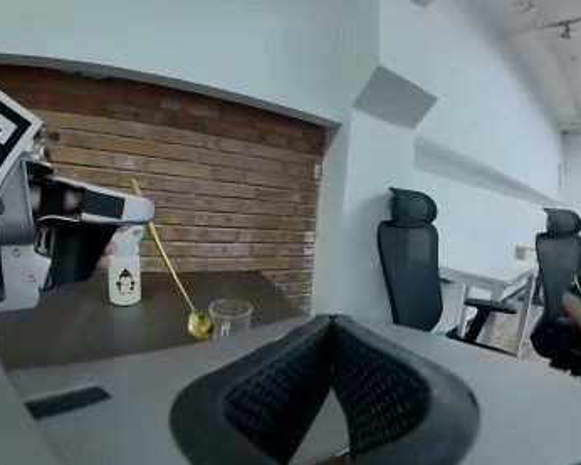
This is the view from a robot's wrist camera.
sensor-to-spot at pixel (309, 104) distance = 36.0 inches
sensor-to-spot at pixel (484, 304) distance = 37.8 inches
sensor-to-spot at pixel (539, 160) distance = 88.9 inches
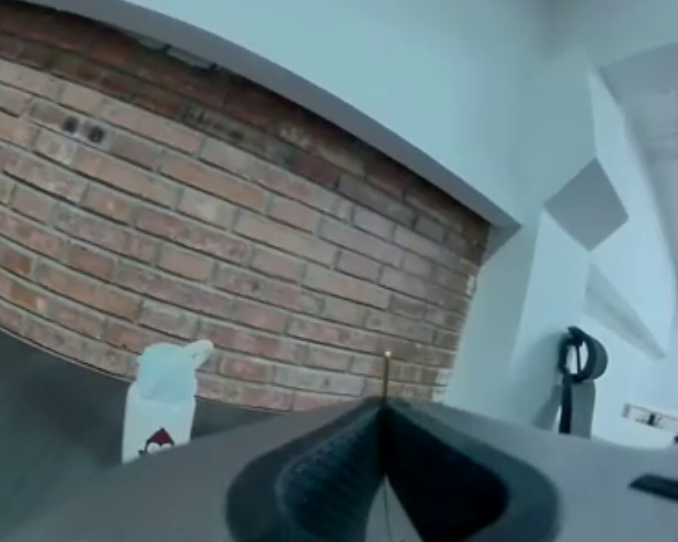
sensor-to-spot at pixel (444, 158) distance = 22.8 inches
sensor-to-spot at pixel (539, 356) distance = 26.2 inches
sensor-to-spot at pixel (356, 110) distance = 19.7 inches
